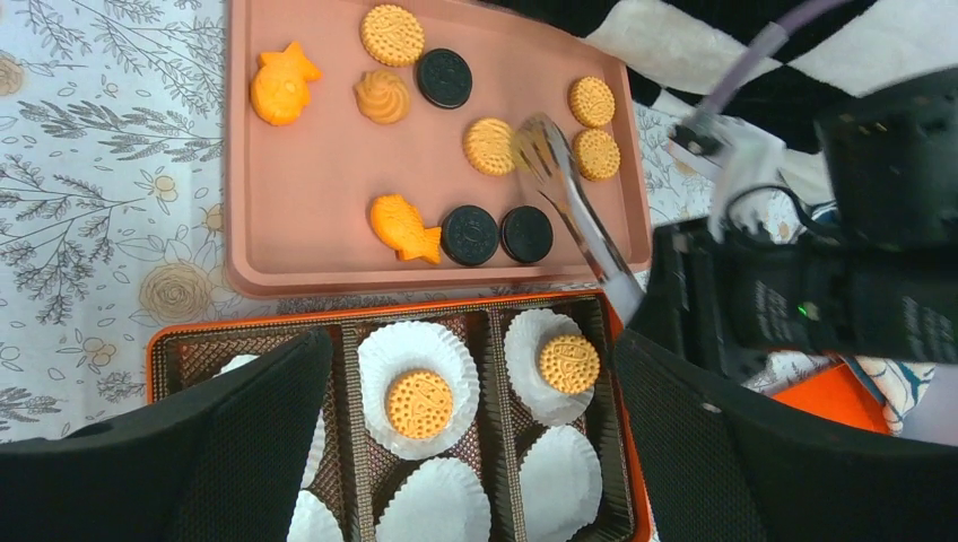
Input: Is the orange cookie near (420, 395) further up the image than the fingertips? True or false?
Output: false
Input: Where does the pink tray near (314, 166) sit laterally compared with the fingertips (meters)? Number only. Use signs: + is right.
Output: -0.115
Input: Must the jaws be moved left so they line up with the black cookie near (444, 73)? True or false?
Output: true
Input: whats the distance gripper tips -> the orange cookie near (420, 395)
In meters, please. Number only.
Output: 0.214
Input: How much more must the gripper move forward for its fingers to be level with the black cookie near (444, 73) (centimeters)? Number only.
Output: 28.5
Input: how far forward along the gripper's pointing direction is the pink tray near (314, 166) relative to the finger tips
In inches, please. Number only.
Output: 7.7
